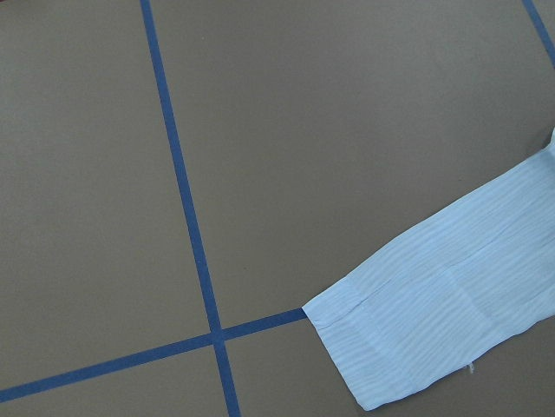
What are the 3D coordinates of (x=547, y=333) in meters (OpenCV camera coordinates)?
(0.238, 0.108, 0.354)

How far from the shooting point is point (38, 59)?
41.6cm

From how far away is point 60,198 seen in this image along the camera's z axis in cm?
38.2

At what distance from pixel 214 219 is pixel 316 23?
0.23 meters

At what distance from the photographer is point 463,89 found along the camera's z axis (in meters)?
0.41

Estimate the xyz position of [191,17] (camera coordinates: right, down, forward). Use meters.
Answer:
(-0.092, -0.204, 0.427)

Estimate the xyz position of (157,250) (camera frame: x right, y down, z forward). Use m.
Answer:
(-0.111, 0.037, 0.371)

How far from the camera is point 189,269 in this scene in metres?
0.37

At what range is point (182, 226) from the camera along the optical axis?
376 mm

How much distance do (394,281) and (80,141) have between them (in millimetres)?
328

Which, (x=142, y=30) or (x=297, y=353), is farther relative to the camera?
(x=142, y=30)

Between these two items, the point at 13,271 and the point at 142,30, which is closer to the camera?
the point at 13,271

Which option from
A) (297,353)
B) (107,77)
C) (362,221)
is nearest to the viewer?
(297,353)

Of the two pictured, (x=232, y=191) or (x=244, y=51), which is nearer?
(x=232, y=191)

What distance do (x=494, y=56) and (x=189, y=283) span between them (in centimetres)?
38.2

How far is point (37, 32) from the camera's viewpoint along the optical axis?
423 mm

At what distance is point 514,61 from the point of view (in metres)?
0.41

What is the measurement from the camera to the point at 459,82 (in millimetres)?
409

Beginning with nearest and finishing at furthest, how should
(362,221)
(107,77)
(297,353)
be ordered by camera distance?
(297,353)
(362,221)
(107,77)

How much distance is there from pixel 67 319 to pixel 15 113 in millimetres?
213

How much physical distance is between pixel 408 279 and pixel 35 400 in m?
0.34

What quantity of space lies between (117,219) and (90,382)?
0.14 metres

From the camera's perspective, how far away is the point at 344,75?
0.41 m
